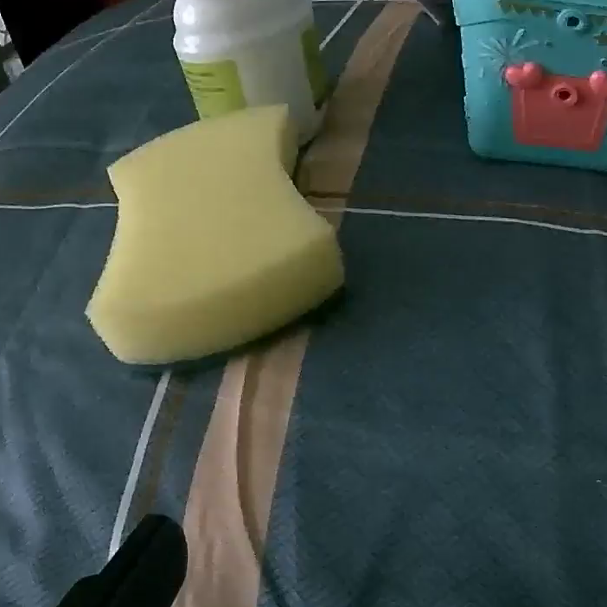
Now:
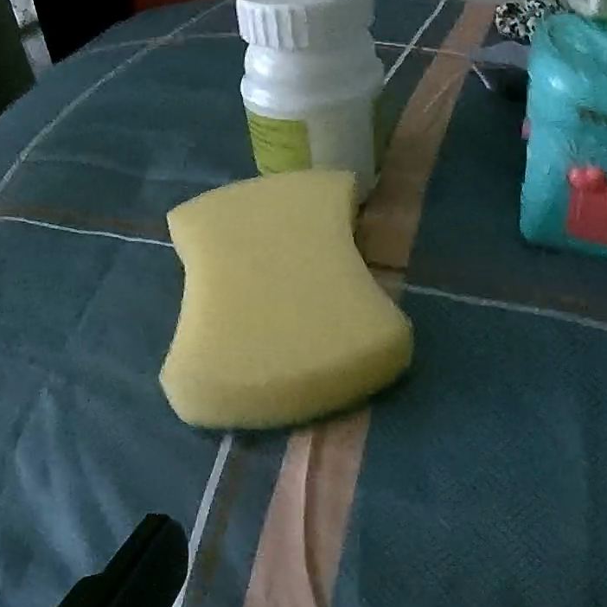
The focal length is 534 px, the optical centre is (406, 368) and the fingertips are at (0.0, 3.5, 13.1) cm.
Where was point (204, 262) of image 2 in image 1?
[137, 204]
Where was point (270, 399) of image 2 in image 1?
[197, 323]
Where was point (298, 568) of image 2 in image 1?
[232, 502]
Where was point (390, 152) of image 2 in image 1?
[337, 92]
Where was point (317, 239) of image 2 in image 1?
[246, 167]
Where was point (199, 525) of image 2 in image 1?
[136, 465]
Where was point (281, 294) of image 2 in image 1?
[209, 222]
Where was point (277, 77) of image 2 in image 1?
[203, 22]
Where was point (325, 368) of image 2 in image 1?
[249, 285]
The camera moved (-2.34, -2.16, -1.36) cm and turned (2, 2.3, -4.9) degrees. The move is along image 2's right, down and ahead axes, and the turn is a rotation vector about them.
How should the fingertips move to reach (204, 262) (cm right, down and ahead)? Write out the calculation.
Match in image 1: (137, 204)
Lens distortion: too large to triangulate
Estimated depth ≈ 16.6 cm
Right of the camera ≈ -6.7 cm
Down from the camera ≈ -3.5 cm
Offset = (right, down, depth) − fingertips = (-6.7, -3.5, 16.6) − (0.0, 3.5, 13.1) = (-6.7, -7.0, 3.5) cm
Would the fingertips close on that exact spot? no
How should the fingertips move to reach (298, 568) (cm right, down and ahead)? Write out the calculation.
Match in image 1: (232, 502)
Lens distortion: large, but it mostly cancels out here
Without the rotation = (232, 502) rotated by (-2, -2.3, 4.9) degrees = (194, 507)
Disparity in x = 194 − 298 = -104 px
Pixels from centre = 194 − 406 = -212 px
Depth = (focal length × move right − pixels from centre × move ahead) / disparity = (534 × (-2.34) − (-212) × (-1.36)) / (-104) = (-1249.56 − 288.32) / (-104) = -1537.88 / (-104) = 14.8 cm
Right of the camera ≈ -3.2 cm
Down from the camera ≈ 5.9 cm
Offset = (right, down, depth) − fingertips = (-3.2, 5.9, 14.8) − (0.0, 3.5, 13.1) = (-3.2, 2.4, 1.7) cm
Would the fingertips close on that exact spot? no
